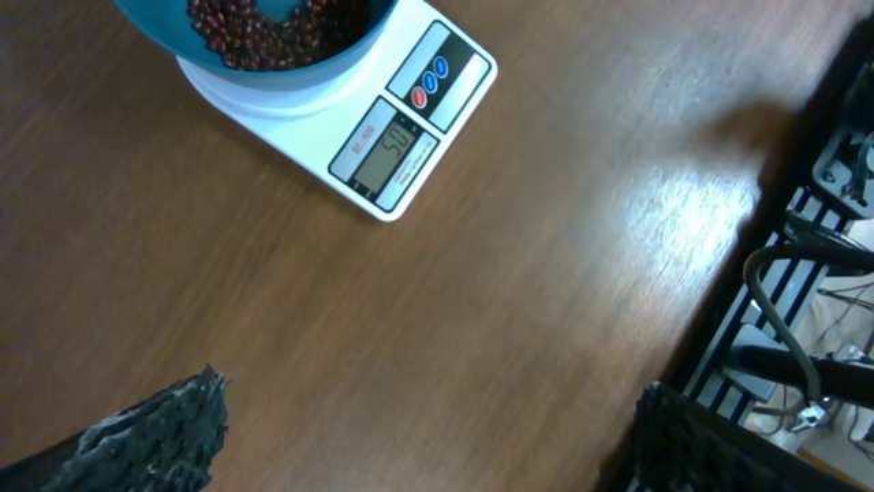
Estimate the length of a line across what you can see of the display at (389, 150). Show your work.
Physical span: about 5.1 cm
Edges: (364, 186), (404, 129)
Apparent span = sqrt((404 - 364)^2 + (186 - 129)^2) = 70 px
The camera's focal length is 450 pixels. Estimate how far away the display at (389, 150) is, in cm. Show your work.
Depth = focal length * physical span / apparent span = 450 * 5.1 / 70 = 32.8 cm
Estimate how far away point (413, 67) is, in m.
0.326
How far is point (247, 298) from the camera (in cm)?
32.3
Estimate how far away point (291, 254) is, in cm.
32.9
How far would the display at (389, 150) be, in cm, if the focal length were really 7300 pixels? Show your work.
Depth = focal length * physical span / apparent span = 7300 * 5.1 / 70 = 531.9 cm
